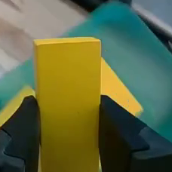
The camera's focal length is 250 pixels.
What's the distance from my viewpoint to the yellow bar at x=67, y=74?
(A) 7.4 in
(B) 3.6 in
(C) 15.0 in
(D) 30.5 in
B
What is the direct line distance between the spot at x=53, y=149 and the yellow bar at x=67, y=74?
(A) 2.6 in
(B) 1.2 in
B
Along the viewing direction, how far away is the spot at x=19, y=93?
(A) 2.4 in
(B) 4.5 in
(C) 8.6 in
C
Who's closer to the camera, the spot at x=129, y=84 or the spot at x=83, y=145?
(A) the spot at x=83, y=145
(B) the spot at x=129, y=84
A
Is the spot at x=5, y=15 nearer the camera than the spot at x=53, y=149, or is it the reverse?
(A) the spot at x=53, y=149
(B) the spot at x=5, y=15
A
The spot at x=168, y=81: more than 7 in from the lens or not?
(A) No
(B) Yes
B
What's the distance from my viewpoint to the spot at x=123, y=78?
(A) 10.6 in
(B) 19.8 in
A
